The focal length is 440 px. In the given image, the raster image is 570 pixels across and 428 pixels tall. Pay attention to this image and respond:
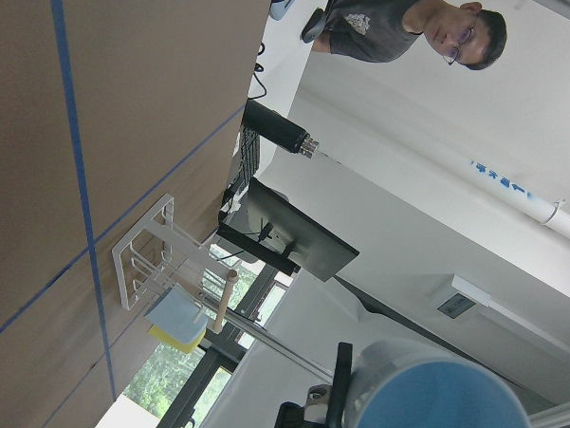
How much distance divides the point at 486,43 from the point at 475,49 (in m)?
0.04

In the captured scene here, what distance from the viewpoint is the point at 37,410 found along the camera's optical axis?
708 mm

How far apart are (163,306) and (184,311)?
0.111 feet

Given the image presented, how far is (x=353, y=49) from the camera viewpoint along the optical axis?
5.500 ft

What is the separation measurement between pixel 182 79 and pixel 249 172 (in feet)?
3.12

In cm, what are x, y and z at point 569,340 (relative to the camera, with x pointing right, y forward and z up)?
(163.8, 253.4, -72.7)

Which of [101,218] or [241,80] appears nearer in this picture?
[101,218]

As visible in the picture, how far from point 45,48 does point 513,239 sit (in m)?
2.58

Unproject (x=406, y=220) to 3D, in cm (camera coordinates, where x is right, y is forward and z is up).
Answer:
(68.7, 250.3, -3.8)

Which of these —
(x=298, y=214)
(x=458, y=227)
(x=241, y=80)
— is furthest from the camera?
(x=458, y=227)

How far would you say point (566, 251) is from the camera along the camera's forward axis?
248.8 centimetres

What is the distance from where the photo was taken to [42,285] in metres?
0.52

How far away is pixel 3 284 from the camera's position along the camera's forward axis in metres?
0.44

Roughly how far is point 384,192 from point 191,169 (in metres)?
1.83

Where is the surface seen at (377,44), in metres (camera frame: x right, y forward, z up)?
(0.342, 1.634, 0.626)

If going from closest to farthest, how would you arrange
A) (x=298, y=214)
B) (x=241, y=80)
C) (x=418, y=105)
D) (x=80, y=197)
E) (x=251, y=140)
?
1. (x=80, y=197)
2. (x=241, y=80)
3. (x=298, y=214)
4. (x=251, y=140)
5. (x=418, y=105)

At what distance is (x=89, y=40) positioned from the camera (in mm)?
370

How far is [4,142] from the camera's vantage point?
344 mm

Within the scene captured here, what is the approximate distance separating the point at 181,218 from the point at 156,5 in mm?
484

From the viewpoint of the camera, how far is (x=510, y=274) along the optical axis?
7.931ft

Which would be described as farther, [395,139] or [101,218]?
[395,139]

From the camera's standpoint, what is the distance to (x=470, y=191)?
2569mm

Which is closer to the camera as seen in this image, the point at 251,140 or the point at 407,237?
the point at 251,140
